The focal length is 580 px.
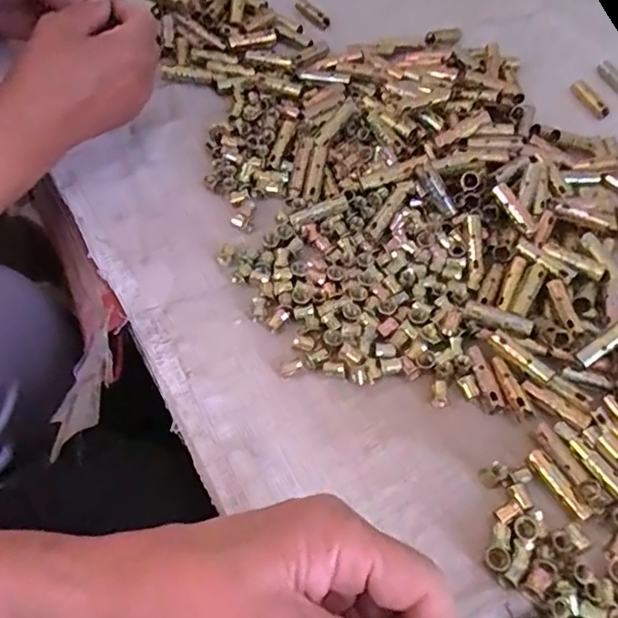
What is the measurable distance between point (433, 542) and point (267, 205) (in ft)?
0.80

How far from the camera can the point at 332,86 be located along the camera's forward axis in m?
0.47

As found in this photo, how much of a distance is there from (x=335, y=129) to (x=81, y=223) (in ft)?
0.63

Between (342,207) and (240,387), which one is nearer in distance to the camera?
(240,387)

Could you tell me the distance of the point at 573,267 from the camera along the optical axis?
0.37 m

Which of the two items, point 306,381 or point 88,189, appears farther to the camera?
point 88,189

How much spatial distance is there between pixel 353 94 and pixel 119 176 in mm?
197

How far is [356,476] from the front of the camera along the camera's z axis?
0.31 meters

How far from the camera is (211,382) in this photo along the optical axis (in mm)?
326

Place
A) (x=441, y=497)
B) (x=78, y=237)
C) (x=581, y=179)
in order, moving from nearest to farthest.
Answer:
(x=441, y=497)
(x=78, y=237)
(x=581, y=179)

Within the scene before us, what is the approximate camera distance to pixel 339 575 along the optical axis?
0.19 metres

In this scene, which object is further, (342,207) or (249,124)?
(249,124)

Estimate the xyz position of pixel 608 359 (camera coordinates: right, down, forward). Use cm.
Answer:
(17.9, 3.0, 34.1)

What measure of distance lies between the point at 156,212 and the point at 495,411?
10.32 inches

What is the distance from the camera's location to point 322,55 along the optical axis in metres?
0.52

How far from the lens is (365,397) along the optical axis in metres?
0.33

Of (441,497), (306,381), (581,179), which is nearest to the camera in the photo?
(441,497)

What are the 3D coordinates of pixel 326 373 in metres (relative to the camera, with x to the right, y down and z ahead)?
(0.010, 0.038, 0.338)

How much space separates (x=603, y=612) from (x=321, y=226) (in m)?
0.27

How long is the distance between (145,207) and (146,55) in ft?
0.33

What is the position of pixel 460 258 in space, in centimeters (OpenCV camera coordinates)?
(10.3, -3.4, 38.7)

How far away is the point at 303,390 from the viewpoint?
1.099ft

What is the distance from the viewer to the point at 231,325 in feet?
1.16
